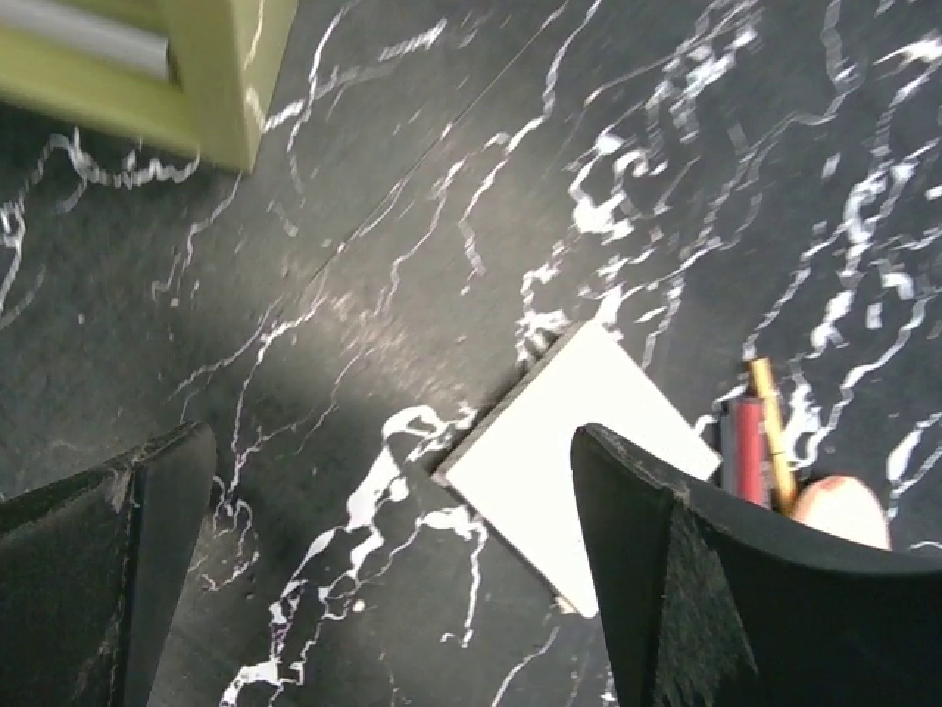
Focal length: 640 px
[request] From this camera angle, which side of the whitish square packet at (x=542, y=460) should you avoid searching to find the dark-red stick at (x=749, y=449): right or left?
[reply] Left.
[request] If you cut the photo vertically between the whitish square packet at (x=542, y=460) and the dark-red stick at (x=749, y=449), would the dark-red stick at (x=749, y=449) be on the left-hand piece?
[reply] No.
